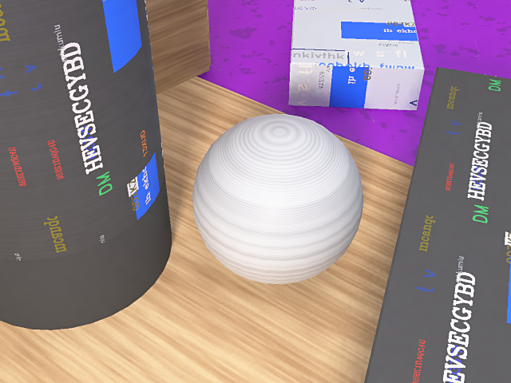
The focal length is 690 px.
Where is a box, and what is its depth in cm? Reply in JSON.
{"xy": [355, 55], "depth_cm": 36.5}
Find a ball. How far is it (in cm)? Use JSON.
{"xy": [278, 199], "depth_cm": 23.7}
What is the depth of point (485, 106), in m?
0.281
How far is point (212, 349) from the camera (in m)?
0.258
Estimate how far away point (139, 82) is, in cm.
22.5
